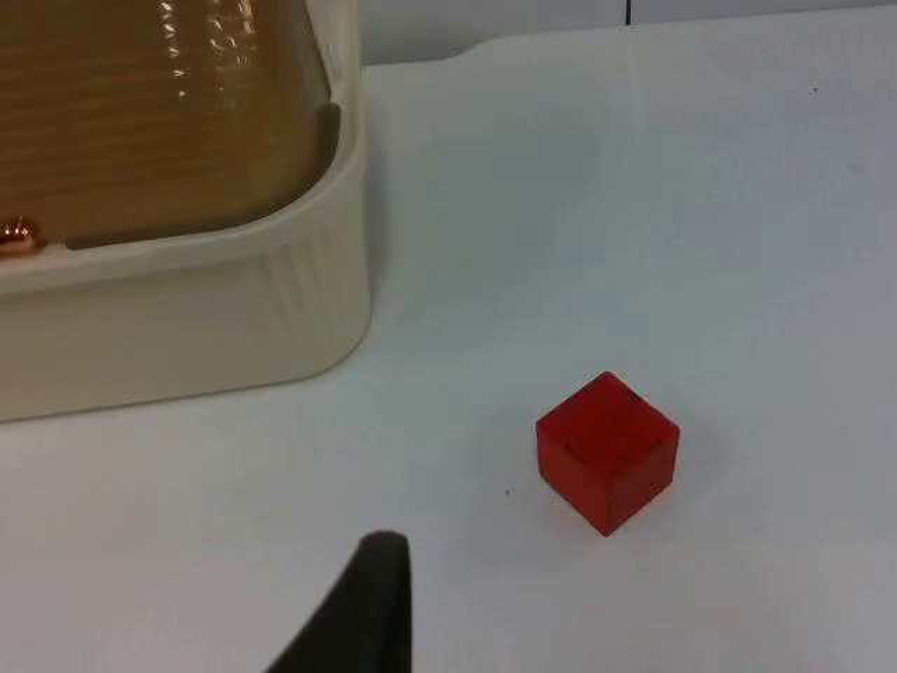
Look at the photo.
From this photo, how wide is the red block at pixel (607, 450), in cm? Approximately 6.7 centimetres.
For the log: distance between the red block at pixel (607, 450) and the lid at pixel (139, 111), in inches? Straight line: 10.3 inches.
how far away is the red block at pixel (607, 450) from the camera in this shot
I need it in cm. Estimated at 40.0 centimetres.
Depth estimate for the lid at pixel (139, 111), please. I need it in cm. Its depth is about 38.3 centimetres.
